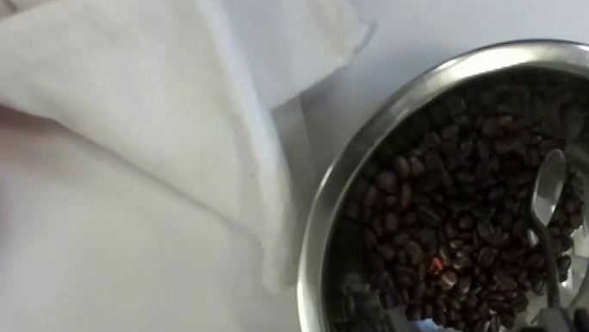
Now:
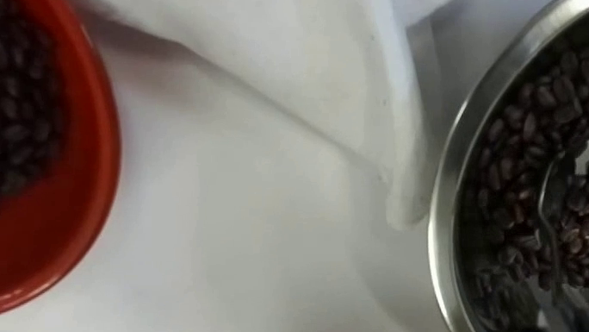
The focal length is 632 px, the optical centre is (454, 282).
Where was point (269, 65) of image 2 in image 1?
[142, 141]
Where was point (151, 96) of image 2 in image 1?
[26, 168]
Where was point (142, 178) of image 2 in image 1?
[14, 247]
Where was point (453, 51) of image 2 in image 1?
[324, 127]
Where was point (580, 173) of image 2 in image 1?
[450, 233]
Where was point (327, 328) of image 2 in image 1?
out of view
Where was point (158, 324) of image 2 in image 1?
out of view
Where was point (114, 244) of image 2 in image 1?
out of view
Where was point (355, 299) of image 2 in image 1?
out of view
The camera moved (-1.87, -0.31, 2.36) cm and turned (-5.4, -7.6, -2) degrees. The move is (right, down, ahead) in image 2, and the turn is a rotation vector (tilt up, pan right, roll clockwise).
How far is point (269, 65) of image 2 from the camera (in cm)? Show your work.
Match in image 1: (142, 141)
Lens distortion: small
Without the rotation = (142, 141) rotated by (5.4, 7.6, 2) degrees = (240, 77)
Parallax in x = 240 - 269 = -29 px
Pixels from centre = 240 - 454 = -214 px
Depth = (focal length * move right - pixels from centre * move ahead) / parallax = (632 * (-1.87) - (-214) * 2.36) / (-29) = (-1181.84 - (-505.04)) / (-29) = -676.8 / (-29) = 23.3 cm
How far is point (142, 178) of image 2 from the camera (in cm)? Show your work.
Match in image 1: (14, 247)
Lens distortion: small
Without the rotation = (14, 247) rotated by (5.4, 7.6, 2) degrees = (127, 179)
Parallax in x = 127 - 142 = -15 px
Pixels from centre = 127 - 454 = -327 px
Depth = (focal length * move right - pixels from centre * move ahead) / parallax = (632 * (-1.87) - (-327) * 2.36) / (-15) = (-1181.84 - (-771.72)) / (-15) = -410.12 / (-15) = 27.3 cm
